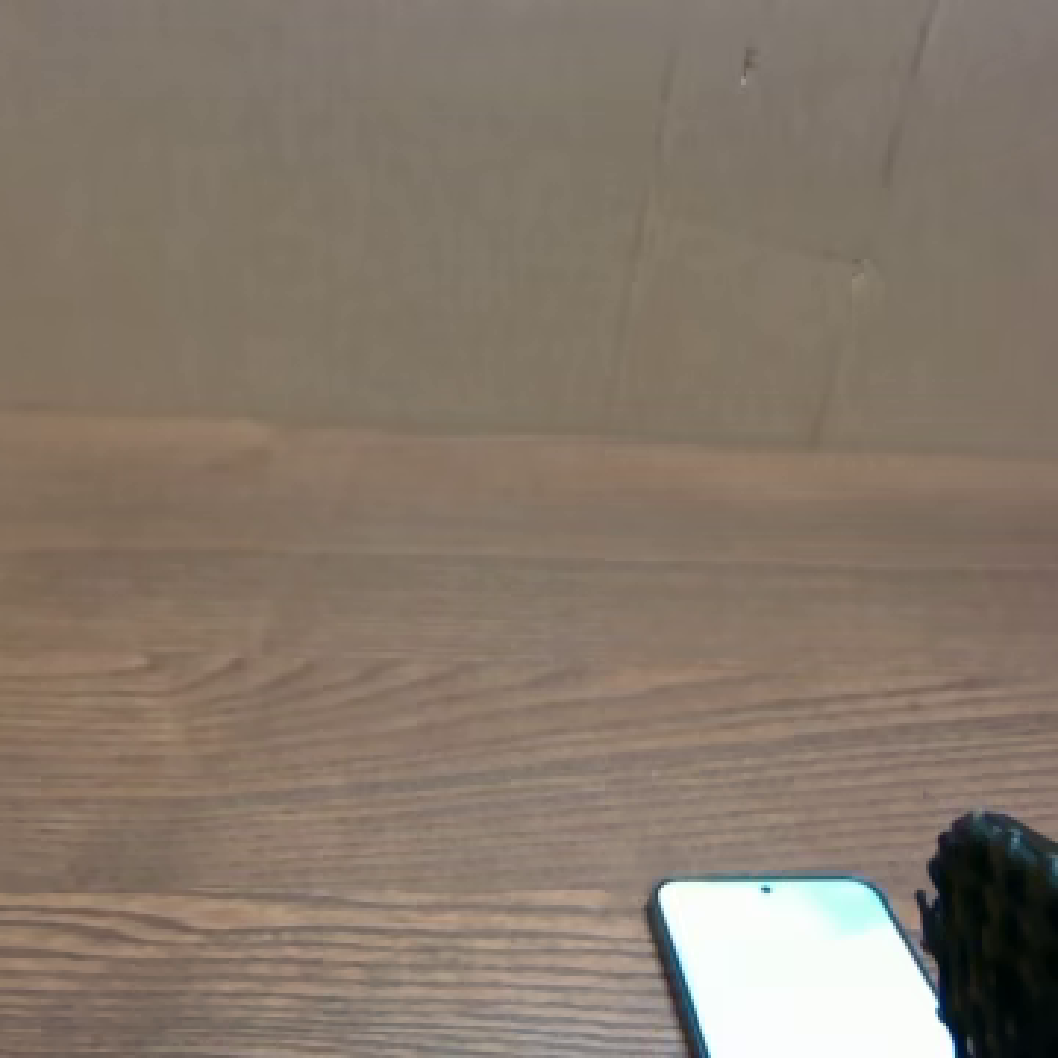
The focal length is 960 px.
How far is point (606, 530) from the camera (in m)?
0.523
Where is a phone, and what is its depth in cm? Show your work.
Location: (800, 980)
Opposite edges: (668, 966), (918, 966)
Size in pixels = 918 - 668 = 250 px
Real size ≈ 7.4 cm
Depth = focal length · real size / size in pixels = 960 · 7.4 / 250 = 28.4 cm
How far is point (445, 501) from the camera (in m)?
0.538
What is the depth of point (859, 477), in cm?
60.5
